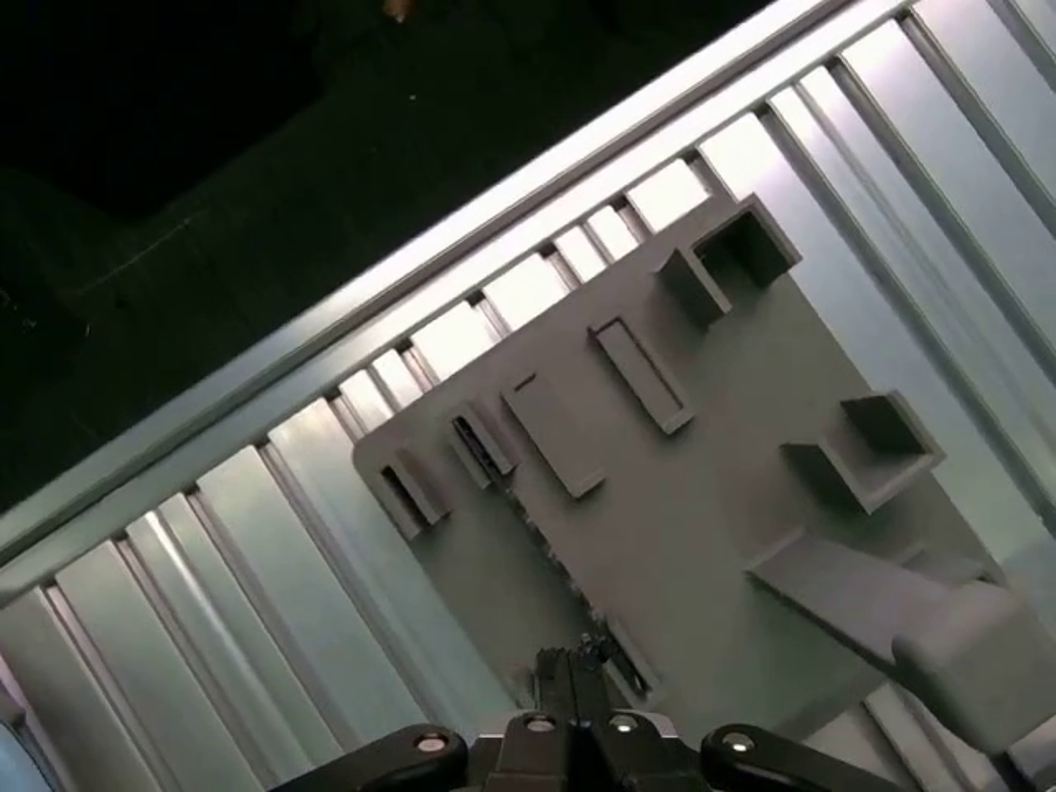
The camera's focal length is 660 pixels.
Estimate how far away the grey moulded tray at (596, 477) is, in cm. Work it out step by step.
True size ≈ 21.6 cm
Opposite edges: (542, 313), (823, 718)
Apparent size = √((823 - 542)² + (718 - 313)²) = 493 px
Depth = focal length · true size / apparent size = 660 · 21.6 / 493 = 28.9 cm
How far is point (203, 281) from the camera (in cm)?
113.8
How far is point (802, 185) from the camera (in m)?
0.298
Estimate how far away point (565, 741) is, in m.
0.111
